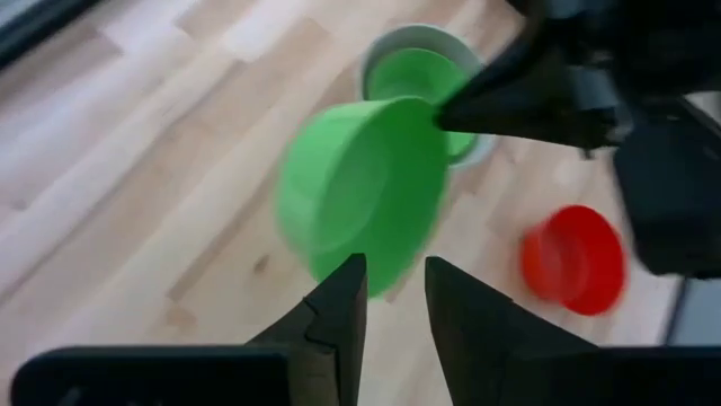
Laterally, the green bowl located at (362, 184) lies away from the gripper tips by 12 millimeters to the left.
